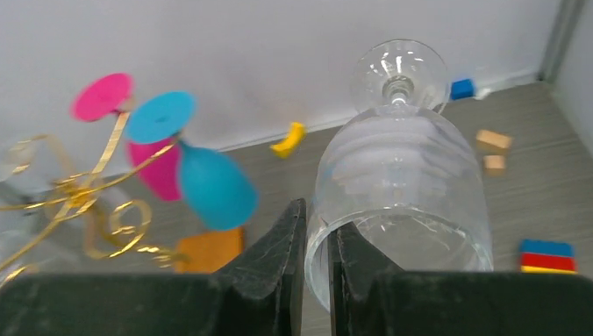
Q: Would the surface at (212, 46) be more than 10 in from the camera in this shot? (Y/N)
A: Y
Q: Taking 40 in as the threshold, is the surface at (283, 85) beyond it from the camera? (Y/N)
A: N
Q: How far into the scene is the surface at (225, 258), counting from the camera? Tell me briefly.
A: 25.6 in, roughly.
Q: Tell me how far into the scene the surface at (456, 75) sits, measured from the camera. Tell me briefly.
A: Around 28.4 in.
Q: Checking: how far is the surface at (473, 113) from the surface at (283, 85)? Answer in a sentence.
A: My estimate is 14.4 in.
Q: Tell me the distance between the surface at (246, 71) and the surface at (212, 46). Tell me briefly.
A: approx 2.9 in
Q: What's the distance to the surface at (110, 239) from the camera position? Tell me briefly.
A: Somewhere near 17.6 in.
Q: How far does the camera sit from the surface at (473, 113)? Answer in a sentence.
A: Its depth is about 27.6 in.
